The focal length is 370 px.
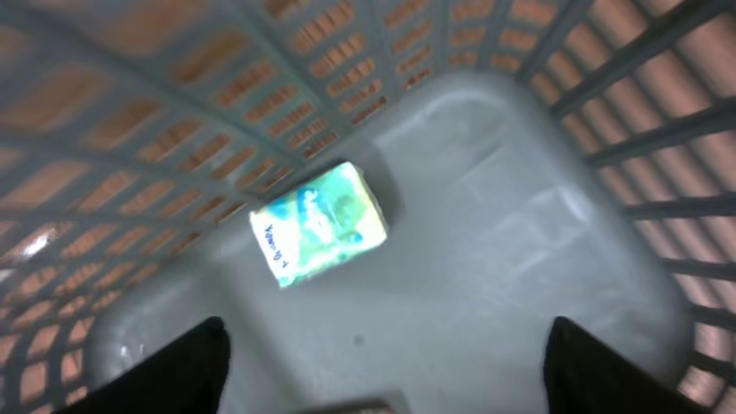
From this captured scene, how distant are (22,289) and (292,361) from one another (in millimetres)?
154

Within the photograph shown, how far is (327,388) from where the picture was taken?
0.25 meters

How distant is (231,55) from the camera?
12.3cm

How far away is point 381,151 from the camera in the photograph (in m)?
0.25

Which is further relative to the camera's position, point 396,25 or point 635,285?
point 635,285

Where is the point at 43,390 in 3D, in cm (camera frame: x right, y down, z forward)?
(-20.6, 11.5, 23.4)

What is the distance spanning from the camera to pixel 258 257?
0.852 ft

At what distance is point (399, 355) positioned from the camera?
24.6 centimetres

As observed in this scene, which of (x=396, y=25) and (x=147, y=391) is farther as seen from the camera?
(x=396, y=25)

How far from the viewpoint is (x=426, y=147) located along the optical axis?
244 mm

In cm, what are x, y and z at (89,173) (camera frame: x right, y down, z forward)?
(-10.1, -1.3, 13.3)

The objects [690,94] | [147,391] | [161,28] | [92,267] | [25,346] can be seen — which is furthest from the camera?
[25,346]

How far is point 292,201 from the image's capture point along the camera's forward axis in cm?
22.6

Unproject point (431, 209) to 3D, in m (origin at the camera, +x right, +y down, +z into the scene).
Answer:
(0.041, 0.001, 0.244)

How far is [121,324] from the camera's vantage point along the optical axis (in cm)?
27.1

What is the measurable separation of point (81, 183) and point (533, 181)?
23.1 cm

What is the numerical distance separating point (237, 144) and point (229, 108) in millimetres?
29

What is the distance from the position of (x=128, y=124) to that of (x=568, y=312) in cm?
24.9

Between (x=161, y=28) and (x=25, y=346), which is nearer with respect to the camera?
(x=161, y=28)

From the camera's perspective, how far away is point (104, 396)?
6.3 centimetres

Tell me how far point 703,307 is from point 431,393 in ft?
0.53

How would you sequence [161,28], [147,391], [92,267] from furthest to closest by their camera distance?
[92,267] → [161,28] → [147,391]
